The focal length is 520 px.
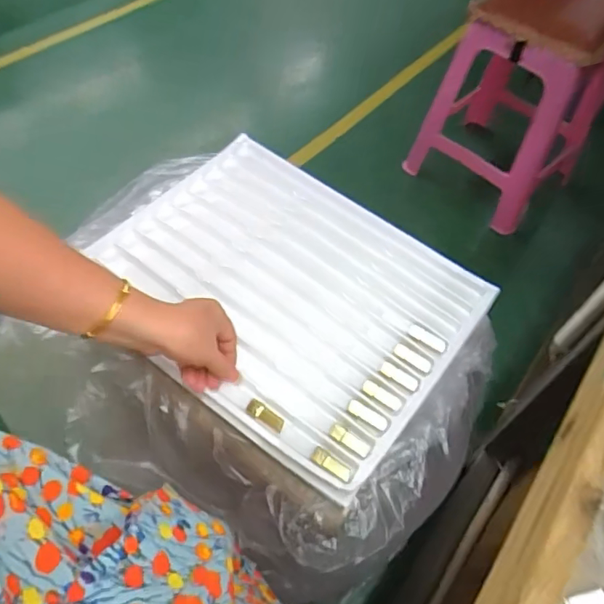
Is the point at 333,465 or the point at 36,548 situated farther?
the point at 333,465

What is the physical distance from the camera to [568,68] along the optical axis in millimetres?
1111

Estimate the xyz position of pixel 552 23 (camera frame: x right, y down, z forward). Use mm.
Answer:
(544, -603, 1122)

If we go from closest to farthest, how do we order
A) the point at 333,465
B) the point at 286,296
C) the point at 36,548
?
the point at 36,548 → the point at 333,465 → the point at 286,296

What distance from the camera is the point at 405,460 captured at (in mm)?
532

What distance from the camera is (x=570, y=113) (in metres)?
1.385

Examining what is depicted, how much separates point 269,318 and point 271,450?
0.489ft

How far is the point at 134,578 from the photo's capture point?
0.312 m

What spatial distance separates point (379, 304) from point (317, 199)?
0.173 metres

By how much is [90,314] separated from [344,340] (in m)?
0.280

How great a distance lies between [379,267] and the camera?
2.142ft

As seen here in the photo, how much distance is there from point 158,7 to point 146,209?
1.886 meters

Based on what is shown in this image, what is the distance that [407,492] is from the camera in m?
0.518

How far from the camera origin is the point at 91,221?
2.442 feet

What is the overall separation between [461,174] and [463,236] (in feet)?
0.553

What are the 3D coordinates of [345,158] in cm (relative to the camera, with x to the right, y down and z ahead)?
(13.0, -42.7, 154.8)

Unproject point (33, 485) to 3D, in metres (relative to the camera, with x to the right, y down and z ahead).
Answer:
(-0.159, 0.108, 0.314)

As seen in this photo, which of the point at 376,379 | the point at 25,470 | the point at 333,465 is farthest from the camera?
the point at 376,379

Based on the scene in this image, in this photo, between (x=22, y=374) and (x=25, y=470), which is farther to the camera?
(x=22, y=374)

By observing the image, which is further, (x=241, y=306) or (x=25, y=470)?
(x=241, y=306)

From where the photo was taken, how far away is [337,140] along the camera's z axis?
1573 millimetres

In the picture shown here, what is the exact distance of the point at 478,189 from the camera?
138.9 cm

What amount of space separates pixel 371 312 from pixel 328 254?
99mm
